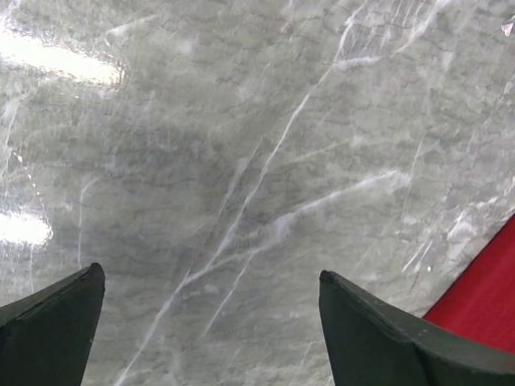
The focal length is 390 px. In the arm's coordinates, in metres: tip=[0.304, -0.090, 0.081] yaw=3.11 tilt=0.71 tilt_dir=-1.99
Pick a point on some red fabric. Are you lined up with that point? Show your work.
Red fabric: at (495, 306)
Where the gripper would land if lowered straight down: (175, 234)
Offset right in the picture ≈ 0.241 m
Offset up in the picture ≈ -0.069 m
Picture right, in the arm's axes = (cos(yaw), sin(yaw)) = (cos(3.11), sin(3.11)) = (-1.000, 0.032)
Picture up, in the arm's axes = (-sin(yaw), cos(yaw)) = (-0.032, -1.000)
Move = offset right * picture right + offset up * picture up = 0.241 * (-1.000, 0.032) + (-0.069) * (-0.032, -1.000) = (-0.239, 0.077) m
Goal = tip + move = (0.304, -0.090) + (-0.239, 0.077) = (0.065, -0.013) m
Length of the move = sqrt((-0.239)^2 + 0.077^2) = 0.251 m
Lined up (within 0.02 m)? 0.251 >= 0.02, so no
